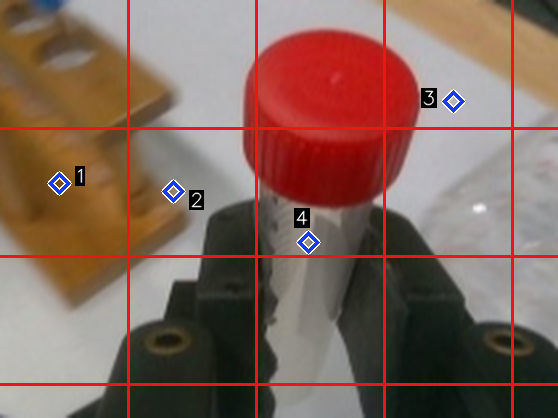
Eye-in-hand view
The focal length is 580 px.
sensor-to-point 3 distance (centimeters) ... 34.4
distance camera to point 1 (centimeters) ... 26.8
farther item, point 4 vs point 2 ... point 2
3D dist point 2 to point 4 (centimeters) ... 22.0
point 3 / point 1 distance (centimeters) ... 22.6
